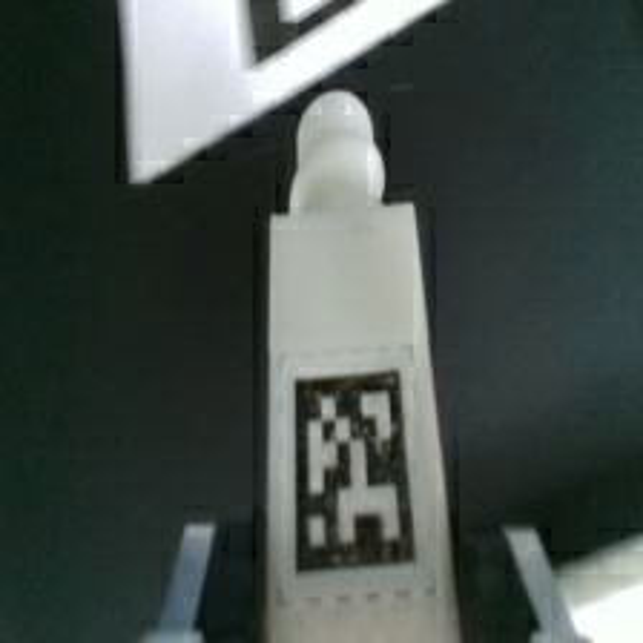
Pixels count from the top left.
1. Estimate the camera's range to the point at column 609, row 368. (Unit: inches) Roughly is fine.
6 inches.
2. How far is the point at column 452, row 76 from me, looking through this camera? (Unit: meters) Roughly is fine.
0.17 meters.
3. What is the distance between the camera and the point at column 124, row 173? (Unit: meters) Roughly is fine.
0.20 meters.
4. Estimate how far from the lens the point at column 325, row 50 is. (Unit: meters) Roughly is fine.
0.18 meters.
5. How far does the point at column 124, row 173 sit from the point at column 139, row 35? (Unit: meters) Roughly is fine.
0.04 meters.
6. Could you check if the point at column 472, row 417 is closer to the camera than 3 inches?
No.
